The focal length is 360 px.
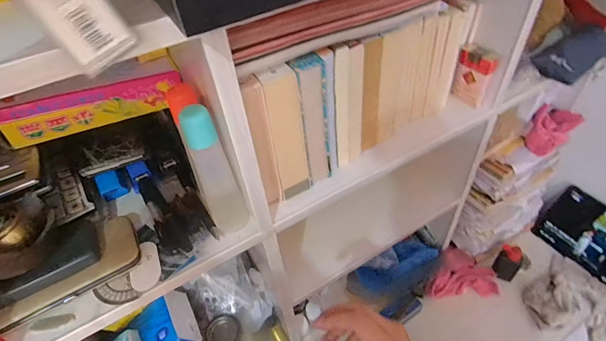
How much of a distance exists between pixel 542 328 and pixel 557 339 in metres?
0.030

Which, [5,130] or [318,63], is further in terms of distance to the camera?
[5,130]

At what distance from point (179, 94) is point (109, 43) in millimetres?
151

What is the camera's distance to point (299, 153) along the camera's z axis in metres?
0.429

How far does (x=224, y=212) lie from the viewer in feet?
1.396

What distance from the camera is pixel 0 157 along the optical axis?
0.413 m

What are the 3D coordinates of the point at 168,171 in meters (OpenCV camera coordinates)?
(-0.186, 0.001, 0.496)

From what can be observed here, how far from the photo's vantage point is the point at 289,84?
0.359m

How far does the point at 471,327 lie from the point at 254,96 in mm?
789

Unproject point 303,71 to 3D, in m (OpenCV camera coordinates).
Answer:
(0.000, -0.100, 0.360)

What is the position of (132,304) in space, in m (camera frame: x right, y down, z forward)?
(-0.182, 0.143, 0.386)

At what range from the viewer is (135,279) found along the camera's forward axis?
40.4cm

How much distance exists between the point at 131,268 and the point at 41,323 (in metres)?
0.095

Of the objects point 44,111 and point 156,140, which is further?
point 156,140

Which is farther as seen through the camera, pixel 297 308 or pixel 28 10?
pixel 297 308

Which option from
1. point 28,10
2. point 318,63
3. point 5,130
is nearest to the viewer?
point 28,10

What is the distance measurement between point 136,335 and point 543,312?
77.6 centimetres

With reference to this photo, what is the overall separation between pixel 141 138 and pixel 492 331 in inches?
32.46

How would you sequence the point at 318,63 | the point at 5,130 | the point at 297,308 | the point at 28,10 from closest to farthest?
the point at 28,10 < the point at 318,63 < the point at 5,130 < the point at 297,308

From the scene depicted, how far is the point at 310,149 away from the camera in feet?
1.422

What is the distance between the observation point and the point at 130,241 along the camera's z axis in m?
0.421

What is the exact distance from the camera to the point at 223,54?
0.274 meters

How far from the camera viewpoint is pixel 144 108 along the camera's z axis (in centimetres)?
46.6
